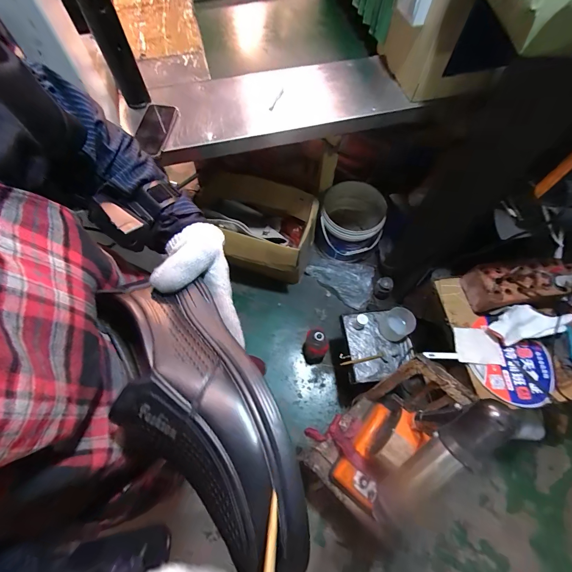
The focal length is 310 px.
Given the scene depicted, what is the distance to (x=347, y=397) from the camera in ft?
4.477

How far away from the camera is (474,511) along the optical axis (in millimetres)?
1094

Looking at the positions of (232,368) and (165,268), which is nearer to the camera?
(232,368)

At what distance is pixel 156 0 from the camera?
1.081m

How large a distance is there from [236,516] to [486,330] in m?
0.840

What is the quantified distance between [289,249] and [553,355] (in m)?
0.824

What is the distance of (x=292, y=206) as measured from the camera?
1.275 meters

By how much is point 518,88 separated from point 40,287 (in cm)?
107.0

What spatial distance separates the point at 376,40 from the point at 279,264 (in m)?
0.746

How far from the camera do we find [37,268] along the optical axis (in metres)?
0.203

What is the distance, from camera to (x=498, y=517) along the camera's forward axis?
3.630 feet

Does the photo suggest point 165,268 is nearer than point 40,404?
No

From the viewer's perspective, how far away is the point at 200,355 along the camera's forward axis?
23.9 cm

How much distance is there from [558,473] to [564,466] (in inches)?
1.53

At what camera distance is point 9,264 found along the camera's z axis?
18.4 cm

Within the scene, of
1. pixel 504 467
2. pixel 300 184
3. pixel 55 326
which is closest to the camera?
pixel 55 326

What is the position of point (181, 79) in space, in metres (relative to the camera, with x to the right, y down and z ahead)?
(-0.301, -0.593, 0.890)

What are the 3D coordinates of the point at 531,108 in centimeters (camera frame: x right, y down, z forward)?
(66.9, -48.5, 84.4)

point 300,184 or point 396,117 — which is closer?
point 396,117

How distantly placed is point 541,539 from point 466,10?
5.170 ft

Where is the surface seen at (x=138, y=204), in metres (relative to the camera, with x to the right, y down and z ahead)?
(-0.164, -0.091, 0.344)

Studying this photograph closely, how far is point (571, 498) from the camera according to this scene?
1.115 metres

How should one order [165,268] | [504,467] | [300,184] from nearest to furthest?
[165,268] < [504,467] < [300,184]
